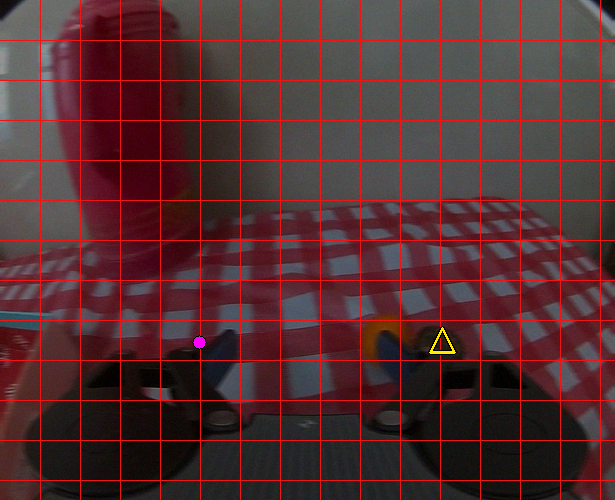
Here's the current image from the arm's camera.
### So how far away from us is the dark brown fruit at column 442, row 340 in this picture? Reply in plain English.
About 187 mm from the camera.

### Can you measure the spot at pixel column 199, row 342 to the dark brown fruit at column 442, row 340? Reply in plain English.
Roughly 192 mm.

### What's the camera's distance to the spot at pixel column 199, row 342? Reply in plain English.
Maybe 224 mm.

